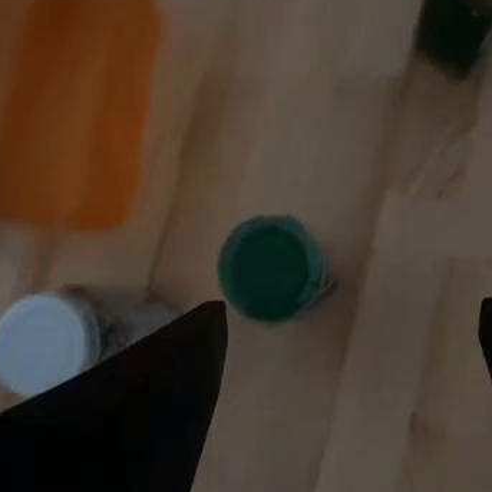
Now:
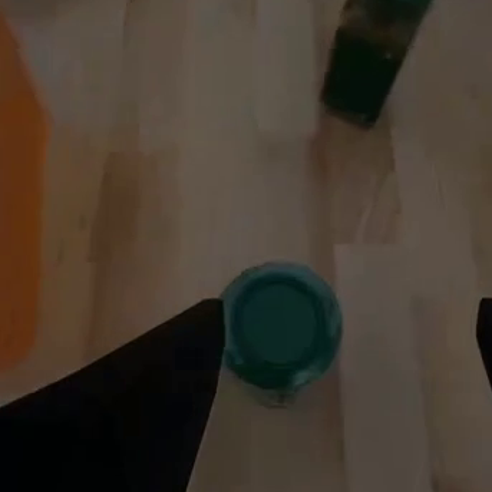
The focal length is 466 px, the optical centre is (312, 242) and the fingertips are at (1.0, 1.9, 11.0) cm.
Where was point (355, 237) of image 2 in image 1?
[409, 188]
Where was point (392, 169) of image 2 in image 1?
[470, 130]
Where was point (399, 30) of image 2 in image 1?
out of view
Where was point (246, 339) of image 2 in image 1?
[240, 274]
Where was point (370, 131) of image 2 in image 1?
[462, 82]
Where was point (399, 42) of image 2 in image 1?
[488, 2]
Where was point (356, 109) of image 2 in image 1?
[448, 58]
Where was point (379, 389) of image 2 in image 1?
[389, 329]
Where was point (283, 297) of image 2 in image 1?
[279, 247]
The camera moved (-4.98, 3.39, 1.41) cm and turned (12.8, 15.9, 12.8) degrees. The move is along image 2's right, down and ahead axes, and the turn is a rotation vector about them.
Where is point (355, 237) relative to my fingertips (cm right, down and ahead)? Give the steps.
Same point in image 1: (409, 188)
Lens distortion: small
Without the rotation = (409, 188) rotated by (-12.8, -15.9, -12.8) degrees = (276, 287)
Disparity in x = 276 - 355 = -79 px
Pixels from centre = 276 - 312 = -36 px
Depth = (focal length * move right - pixels from centre * move ahead) / disparity = (466 * (-4.98) - (-36) * 1.41) / (-79) = (-2320.68 - (-50.76)) / (-79) = -2269.92 / (-79) = 28.7 cm
Right of the camera = (x - centre x) * depth / focal length = (355 - 312) * 28.7 / 466 = 2.6 cm
Down from the camera = (y - centre y) * depth / focal length = (237 - 242) * 28.7 / 466 = -0.3 cm
Offset = (right, down, depth) - fingertips = (2.6, -0.3, 28.7) - (1.0, 1.9, 11.0) = (1.6, -2.2, 17.7) cm
Would the fingertips close on that exact spot? no
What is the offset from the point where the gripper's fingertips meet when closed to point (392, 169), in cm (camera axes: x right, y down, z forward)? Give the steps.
Same point in image 1: (470, 130)
Lens distortion: small
Without the rotation = (470, 130) rotated by (-12.8, -15.9, -12.8) degrees = (318, 223)
Disparity in x = 318 - 392 = -74 px
Pixels from centre = 318 - 312 = 6 px
Depth = (focal length * move right - pixels from centre * move ahead) / disparity = (466 * (-4.98) - 6 * 1.41) / (-74) = (-2320.68 - 8.46) / (-74) = -2329.14 / (-74) = 31.5 cm
Right of the camera = (x - centre x) * depth / focal length = (392 - 312) * 31.5 / 466 = 5.4 cm
Down from the camera = (y - centre y) * depth / focal length = (169 - 242) * 31.5 / 466 = -4.9 cm
Offset = (right, down, depth) - fingertips = (5.4, -4.9, 31.5) - (1.0, 1.9, 11.0) = (4.4, -6.8, 20.5) cm
Would the fingertips close on that exact spot? no
